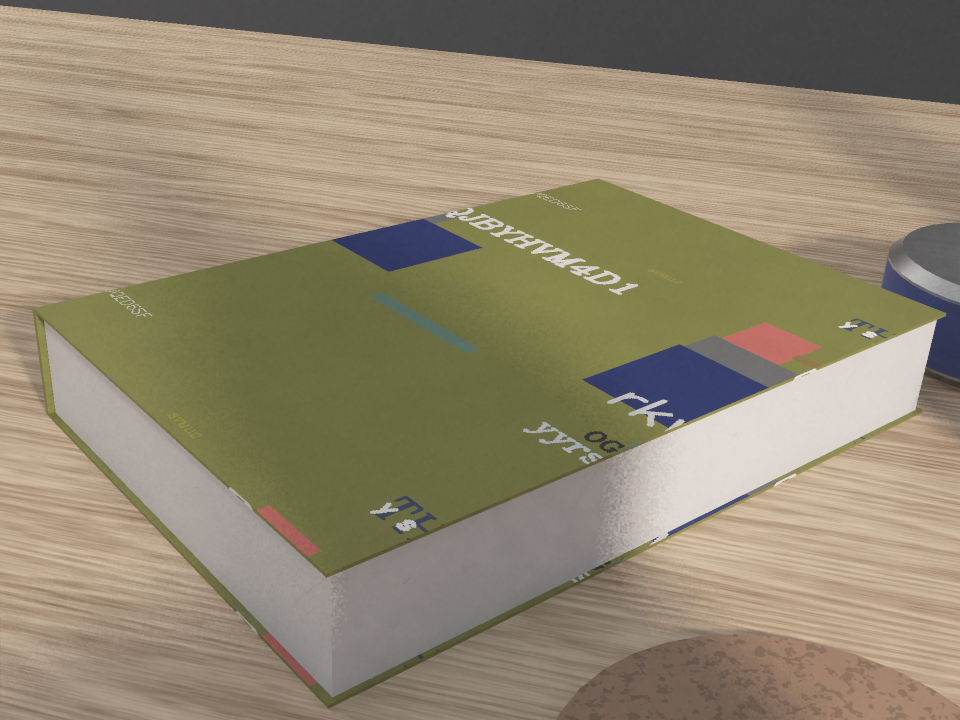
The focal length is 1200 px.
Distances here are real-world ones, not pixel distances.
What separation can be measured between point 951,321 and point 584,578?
6.88 inches

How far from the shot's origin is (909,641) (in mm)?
284

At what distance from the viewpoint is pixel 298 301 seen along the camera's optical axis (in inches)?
14.03

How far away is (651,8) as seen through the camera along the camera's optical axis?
2.64 m

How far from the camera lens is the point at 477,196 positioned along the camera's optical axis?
55.8cm

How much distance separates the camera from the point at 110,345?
325mm

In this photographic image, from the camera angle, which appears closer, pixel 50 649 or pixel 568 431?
pixel 50 649

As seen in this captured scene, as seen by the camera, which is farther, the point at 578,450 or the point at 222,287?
the point at 222,287

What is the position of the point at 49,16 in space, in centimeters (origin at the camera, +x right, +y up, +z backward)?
(-31.4, 25.0, -87.2)

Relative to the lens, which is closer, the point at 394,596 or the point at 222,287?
the point at 394,596

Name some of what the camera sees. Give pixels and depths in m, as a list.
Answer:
- book (467, 410): 0.302 m

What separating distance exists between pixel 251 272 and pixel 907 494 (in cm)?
20.7

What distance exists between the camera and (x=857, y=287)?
1.268 feet

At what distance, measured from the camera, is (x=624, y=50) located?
2.67 m

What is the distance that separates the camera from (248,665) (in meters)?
0.27

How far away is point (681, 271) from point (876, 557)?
4.66 inches

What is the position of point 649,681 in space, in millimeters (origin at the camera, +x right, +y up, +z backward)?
(37, -70, -262)

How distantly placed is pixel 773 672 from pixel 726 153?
420mm
